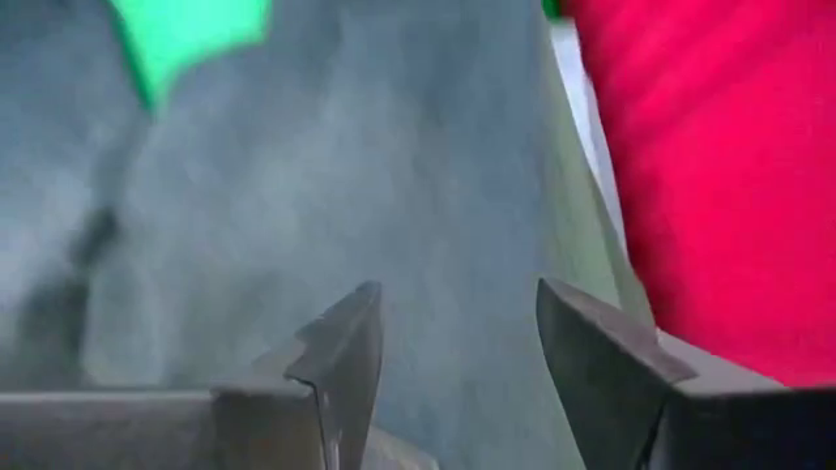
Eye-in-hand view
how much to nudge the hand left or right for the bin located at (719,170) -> Right 14.9 centimeters
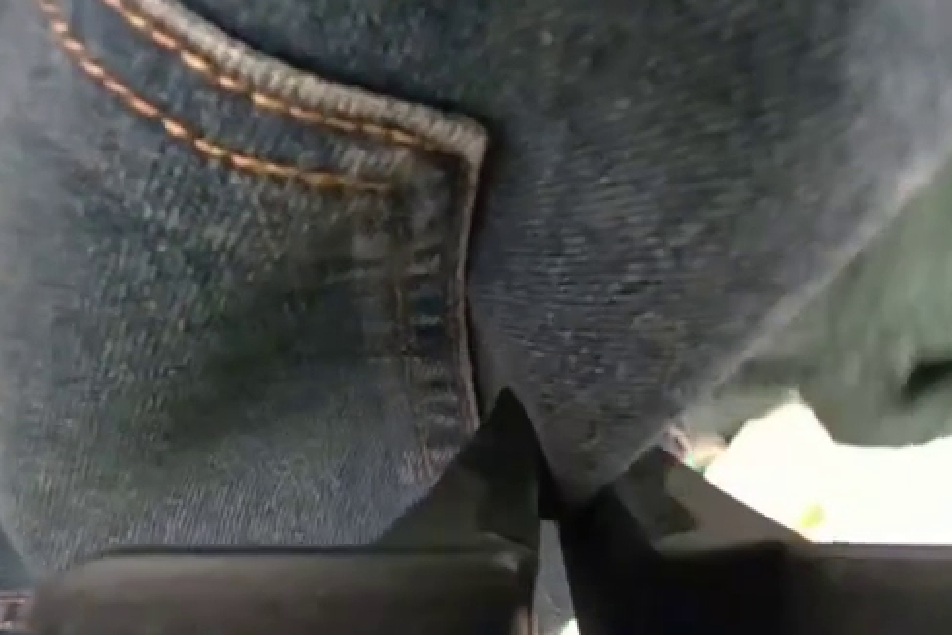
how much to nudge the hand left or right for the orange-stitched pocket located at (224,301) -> Left 5.5 centimeters
